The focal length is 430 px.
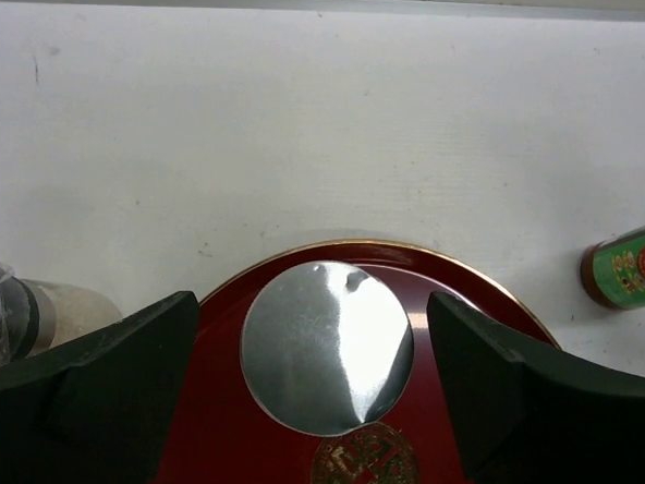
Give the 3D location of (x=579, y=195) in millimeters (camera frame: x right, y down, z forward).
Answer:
(206, -37, 338)

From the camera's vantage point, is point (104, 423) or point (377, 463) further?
point (377, 463)

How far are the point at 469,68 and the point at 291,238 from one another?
0.215m

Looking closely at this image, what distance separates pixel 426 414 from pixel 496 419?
0.204 metres

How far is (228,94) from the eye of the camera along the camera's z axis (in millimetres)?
337

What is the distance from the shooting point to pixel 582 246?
0.326 metres

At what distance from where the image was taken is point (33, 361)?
0.086m

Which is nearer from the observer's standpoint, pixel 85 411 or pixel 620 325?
pixel 85 411

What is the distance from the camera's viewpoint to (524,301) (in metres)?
0.309

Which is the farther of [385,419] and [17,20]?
[17,20]

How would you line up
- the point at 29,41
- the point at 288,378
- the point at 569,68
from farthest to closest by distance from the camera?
the point at 569,68 > the point at 29,41 > the point at 288,378

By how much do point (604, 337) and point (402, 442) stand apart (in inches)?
6.70

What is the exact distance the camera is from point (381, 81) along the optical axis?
35.3cm

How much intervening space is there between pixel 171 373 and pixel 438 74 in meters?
0.327

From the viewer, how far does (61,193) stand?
303 millimetres

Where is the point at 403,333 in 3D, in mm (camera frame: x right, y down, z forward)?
(27, 31, 142)

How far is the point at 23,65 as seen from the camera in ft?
1.080

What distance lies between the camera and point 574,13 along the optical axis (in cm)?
39.4

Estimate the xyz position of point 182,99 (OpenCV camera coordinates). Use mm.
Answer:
(-109, -110, 332)

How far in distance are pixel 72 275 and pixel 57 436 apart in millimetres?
248

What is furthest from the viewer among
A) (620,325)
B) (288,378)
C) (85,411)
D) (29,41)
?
(29,41)

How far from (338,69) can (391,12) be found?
0.260 ft

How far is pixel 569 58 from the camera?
0.377m
